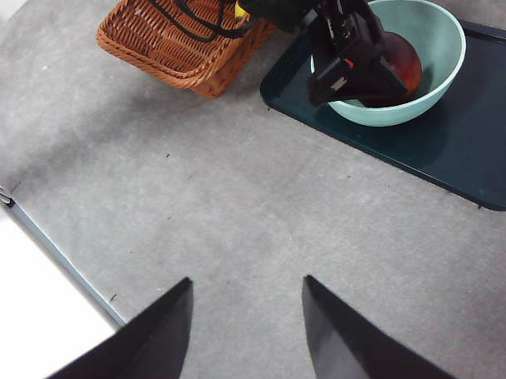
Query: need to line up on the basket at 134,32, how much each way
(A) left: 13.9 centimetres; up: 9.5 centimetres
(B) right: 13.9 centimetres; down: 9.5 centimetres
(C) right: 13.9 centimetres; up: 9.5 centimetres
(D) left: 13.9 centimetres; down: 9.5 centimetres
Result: (A) left: 13.9 centimetres; up: 9.5 centimetres
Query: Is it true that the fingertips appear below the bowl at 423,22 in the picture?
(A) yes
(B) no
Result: (A) yes
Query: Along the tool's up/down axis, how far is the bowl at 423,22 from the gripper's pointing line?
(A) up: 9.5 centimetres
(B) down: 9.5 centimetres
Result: (A) up: 9.5 centimetres
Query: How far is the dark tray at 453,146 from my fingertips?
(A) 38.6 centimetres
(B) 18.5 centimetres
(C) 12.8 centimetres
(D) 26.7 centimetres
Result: (D) 26.7 centimetres
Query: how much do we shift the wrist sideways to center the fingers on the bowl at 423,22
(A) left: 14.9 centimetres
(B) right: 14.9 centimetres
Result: (B) right: 14.9 centimetres
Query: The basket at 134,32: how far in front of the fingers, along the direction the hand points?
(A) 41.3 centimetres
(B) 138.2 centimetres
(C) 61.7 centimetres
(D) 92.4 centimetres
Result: (A) 41.3 centimetres
